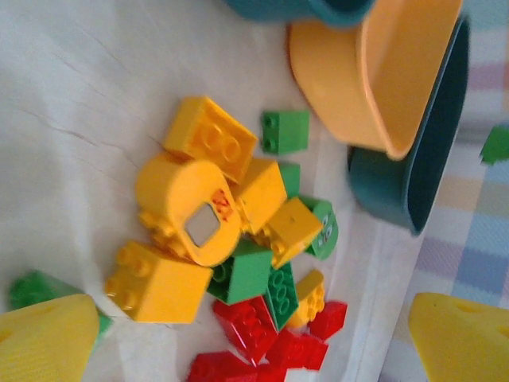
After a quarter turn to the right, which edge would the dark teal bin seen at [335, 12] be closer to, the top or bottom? bottom
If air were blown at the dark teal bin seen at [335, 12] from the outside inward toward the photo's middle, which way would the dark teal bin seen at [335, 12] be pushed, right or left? left
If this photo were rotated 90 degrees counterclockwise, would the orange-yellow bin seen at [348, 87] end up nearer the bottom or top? top
